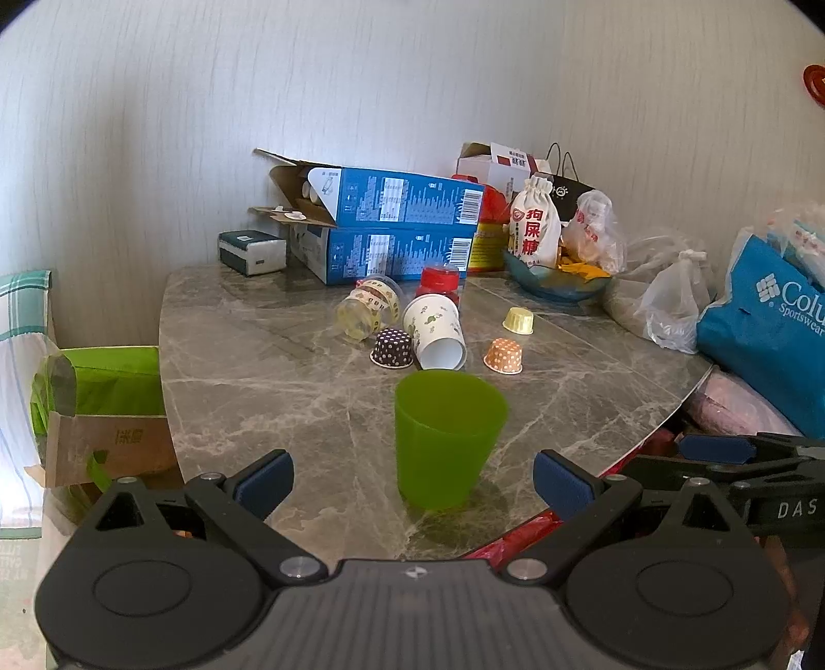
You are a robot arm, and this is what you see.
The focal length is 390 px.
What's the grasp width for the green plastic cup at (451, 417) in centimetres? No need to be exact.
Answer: 6
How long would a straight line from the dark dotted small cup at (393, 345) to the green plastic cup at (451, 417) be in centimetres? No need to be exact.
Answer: 17
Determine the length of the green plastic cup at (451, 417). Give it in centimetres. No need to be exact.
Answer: 10
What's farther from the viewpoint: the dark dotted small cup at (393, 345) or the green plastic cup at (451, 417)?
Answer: dark dotted small cup
